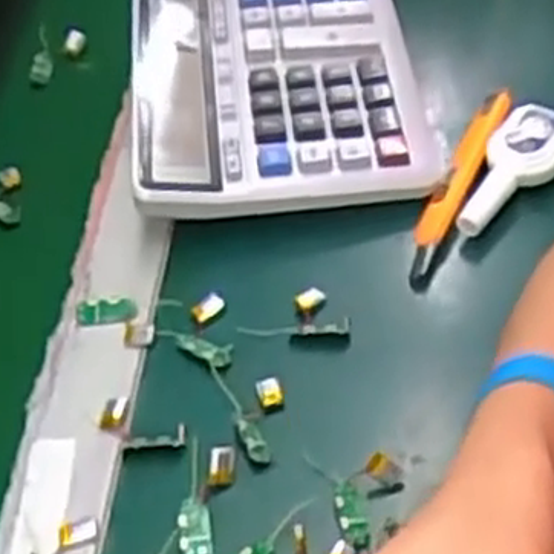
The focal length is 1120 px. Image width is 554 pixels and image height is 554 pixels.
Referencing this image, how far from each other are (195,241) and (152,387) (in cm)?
8.3

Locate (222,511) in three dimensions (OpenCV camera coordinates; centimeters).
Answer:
(-2.1, 9.6, 47.8)

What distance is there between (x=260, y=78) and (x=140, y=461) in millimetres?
220

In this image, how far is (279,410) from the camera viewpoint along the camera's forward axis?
50.6cm

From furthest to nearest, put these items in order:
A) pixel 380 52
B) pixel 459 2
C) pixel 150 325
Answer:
pixel 459 2
pixel 380 52
pixel 150 325

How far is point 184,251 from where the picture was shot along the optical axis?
56.3 cm

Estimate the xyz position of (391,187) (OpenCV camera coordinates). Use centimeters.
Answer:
(5.8, -4.5, 56.5)

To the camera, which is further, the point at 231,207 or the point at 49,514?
the point at 231,207

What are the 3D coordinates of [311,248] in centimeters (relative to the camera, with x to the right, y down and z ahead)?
(1.7, -1.4, 56.1)

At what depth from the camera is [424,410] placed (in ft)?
1.661

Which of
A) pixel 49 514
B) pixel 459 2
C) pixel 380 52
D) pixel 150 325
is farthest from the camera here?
pixel 459 2

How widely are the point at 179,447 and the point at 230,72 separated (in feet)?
0.737

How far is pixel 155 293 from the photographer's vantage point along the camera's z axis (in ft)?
1.810

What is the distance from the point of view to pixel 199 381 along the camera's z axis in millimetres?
516

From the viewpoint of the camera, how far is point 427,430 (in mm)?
495

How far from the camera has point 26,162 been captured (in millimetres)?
715

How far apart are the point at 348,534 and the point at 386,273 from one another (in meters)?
0.141

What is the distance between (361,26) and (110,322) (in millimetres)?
223

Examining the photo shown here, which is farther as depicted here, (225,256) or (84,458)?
(225,256)

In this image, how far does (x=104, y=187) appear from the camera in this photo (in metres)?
0.625

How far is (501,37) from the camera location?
0.733m

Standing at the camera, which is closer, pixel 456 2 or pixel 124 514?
pixel 124 514

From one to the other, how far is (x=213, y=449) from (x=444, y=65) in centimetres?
35.1
